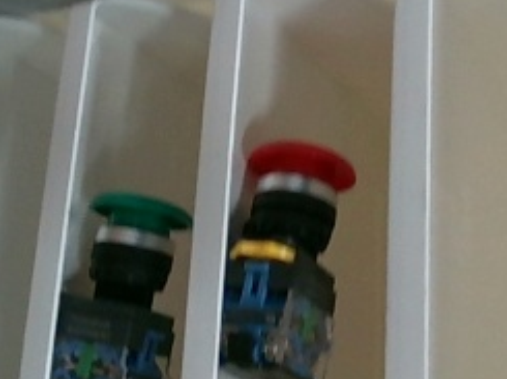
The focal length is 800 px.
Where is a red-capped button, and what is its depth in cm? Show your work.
Pixel: (311, 160)
Opposite edges: (250, 154), (354, 172)
Size in pixels = √((354 - 250)² + (172 - 154)²) = 106 px
Physical size ≈ 3.6 cm
Distance from the camera = focal length × physical size / size in pixels = 800 × 3.6 / 106 = 27.2 cm
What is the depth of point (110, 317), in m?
0.273
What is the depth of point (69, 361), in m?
0.274
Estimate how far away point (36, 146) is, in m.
0.339
